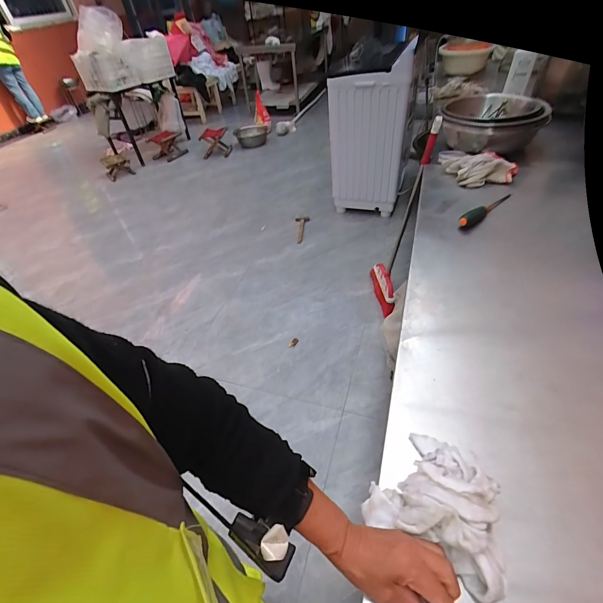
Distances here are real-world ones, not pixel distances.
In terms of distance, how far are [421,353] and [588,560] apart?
0.309 meters

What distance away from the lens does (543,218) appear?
83.6 centimetres

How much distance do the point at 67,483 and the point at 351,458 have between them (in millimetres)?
1274

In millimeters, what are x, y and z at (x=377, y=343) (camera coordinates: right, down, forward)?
(406, 227, 1736)

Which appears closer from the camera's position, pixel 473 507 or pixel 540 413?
pixel 473 507

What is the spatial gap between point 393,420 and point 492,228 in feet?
1.968

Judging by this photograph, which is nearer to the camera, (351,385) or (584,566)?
(584,566)

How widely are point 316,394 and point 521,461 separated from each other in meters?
1.074

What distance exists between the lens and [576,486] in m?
0.414

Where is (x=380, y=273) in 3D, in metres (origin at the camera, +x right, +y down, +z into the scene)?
(0.440, -0.153, 1.807)

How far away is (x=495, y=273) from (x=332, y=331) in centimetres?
110.2

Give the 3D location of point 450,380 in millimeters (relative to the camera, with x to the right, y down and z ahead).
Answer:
(243, 130, 530)

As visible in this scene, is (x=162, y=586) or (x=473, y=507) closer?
(x=162, y=586)

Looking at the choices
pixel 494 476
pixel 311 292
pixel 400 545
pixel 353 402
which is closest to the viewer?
pixel 400 545

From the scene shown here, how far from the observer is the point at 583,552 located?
371mm

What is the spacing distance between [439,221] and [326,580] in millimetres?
1110

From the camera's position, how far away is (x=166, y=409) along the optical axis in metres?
0.332

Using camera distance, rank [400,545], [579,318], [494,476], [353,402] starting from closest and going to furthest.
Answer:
[400,545], [494,476], [579,318], [353,402]

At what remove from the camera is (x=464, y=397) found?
50.7 centimetres

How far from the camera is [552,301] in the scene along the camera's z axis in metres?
0.640

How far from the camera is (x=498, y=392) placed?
19.89 inches

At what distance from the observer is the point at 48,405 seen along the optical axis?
5.58 inches

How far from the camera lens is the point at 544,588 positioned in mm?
348
